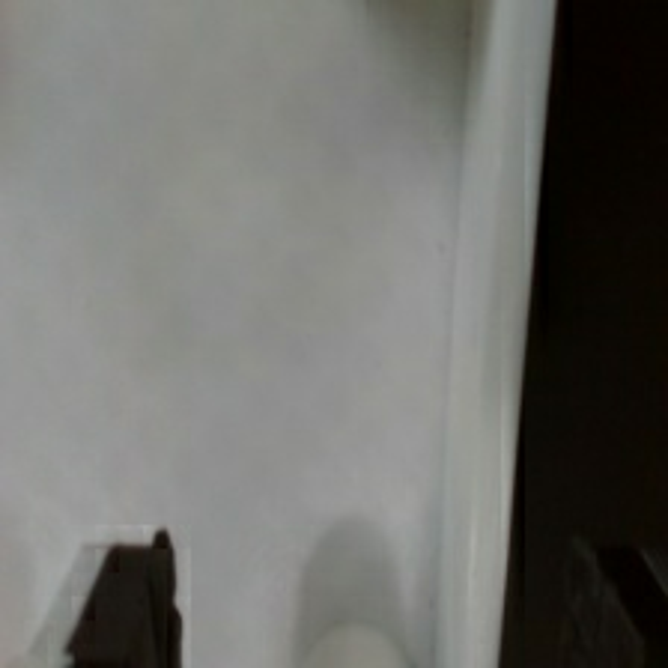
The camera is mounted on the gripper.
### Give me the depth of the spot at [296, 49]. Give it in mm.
Depth: 126 mm.

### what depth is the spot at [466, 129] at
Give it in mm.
Estimated at 129 mm.

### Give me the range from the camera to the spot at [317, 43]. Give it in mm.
Close to 125 mm.

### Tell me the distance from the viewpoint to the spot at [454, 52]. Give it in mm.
The depth is 126 mm.

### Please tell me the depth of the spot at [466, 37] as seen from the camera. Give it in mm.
Close to 125 mm.

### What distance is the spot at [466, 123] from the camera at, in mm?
About 129 mm from the camera.

